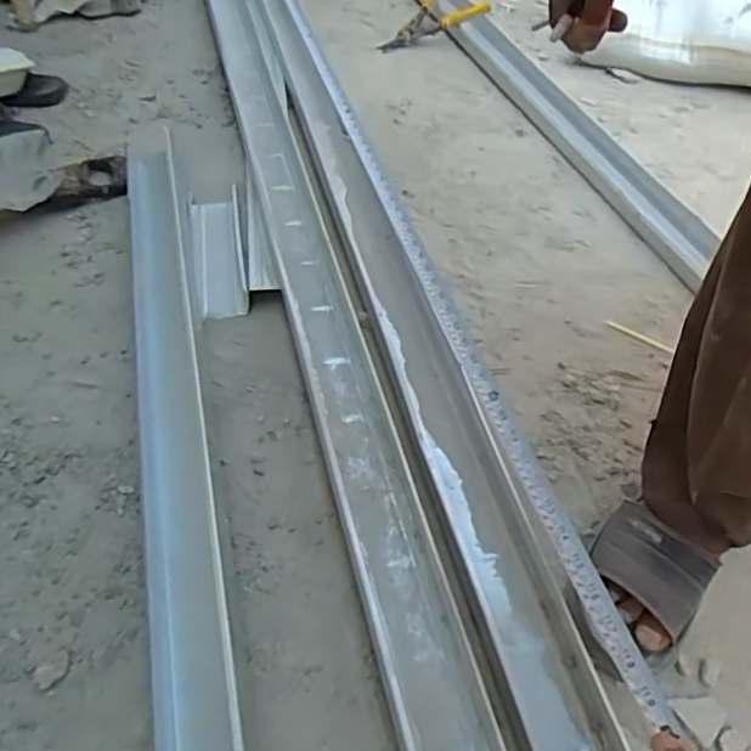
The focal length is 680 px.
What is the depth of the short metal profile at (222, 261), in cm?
98.9
